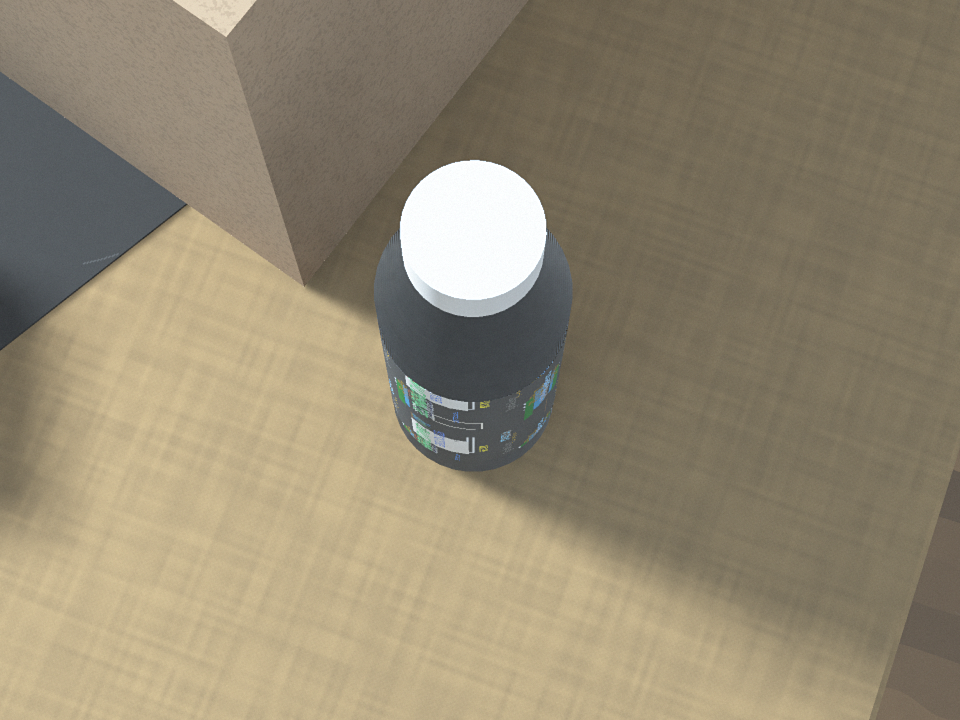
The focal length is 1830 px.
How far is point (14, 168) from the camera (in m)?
0.531
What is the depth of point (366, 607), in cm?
50.1
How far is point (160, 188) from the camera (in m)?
0.530
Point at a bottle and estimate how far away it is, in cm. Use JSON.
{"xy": [473, 316], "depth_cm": 38.5}
